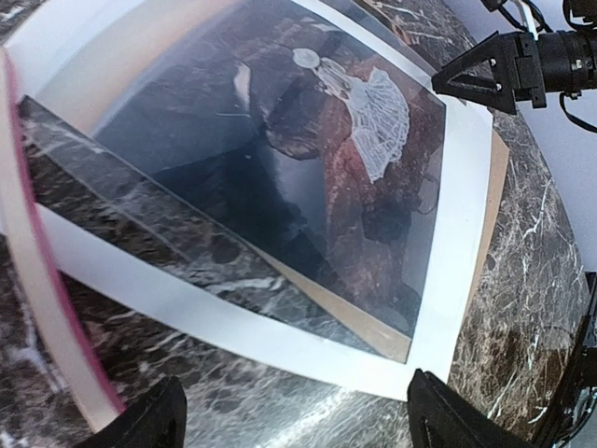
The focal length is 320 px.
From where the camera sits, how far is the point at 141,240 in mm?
157

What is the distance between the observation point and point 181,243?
6.51 inches

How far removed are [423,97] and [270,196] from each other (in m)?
0.20

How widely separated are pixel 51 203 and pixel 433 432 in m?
0.20

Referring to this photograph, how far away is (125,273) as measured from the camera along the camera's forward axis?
5.89 inches

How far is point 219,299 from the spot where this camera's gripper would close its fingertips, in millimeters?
85

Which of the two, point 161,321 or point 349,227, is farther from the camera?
point 349,227

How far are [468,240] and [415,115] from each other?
0.400 feet

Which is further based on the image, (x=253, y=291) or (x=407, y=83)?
(x=407, y=83)

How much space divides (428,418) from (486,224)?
25.5 cm

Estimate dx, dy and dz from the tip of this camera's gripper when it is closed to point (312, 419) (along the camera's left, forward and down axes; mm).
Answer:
(-10, 75, 62)

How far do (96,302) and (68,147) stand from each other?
89 millimetres

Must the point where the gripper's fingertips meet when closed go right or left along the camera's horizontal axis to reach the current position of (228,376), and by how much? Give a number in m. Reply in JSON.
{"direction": "left", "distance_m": 0.036}

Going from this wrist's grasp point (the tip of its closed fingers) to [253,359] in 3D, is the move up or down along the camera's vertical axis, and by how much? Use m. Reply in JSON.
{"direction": "down", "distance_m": 0.020}

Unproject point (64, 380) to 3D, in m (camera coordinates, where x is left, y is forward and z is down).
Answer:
(0.116, 0.122, 0.079)

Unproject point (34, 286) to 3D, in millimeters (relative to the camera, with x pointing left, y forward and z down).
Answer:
(133, 128, 32)

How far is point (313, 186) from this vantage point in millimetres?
202

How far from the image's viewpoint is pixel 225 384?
0.511 ft

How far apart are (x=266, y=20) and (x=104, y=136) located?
160 millimetres

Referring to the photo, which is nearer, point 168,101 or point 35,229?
point 35,229

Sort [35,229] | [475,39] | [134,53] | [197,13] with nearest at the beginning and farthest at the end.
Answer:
[35,229]
[134,53]
[197,13]
[475,39]

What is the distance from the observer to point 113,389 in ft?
0.43

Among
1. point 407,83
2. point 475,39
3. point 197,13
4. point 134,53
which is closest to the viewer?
point 134,53

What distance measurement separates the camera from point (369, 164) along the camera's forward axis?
0.23m

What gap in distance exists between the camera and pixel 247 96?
0.653 feet

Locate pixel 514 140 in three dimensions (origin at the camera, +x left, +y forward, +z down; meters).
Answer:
(-0.307, 0.355, -0.116)

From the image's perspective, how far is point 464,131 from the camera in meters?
0.29
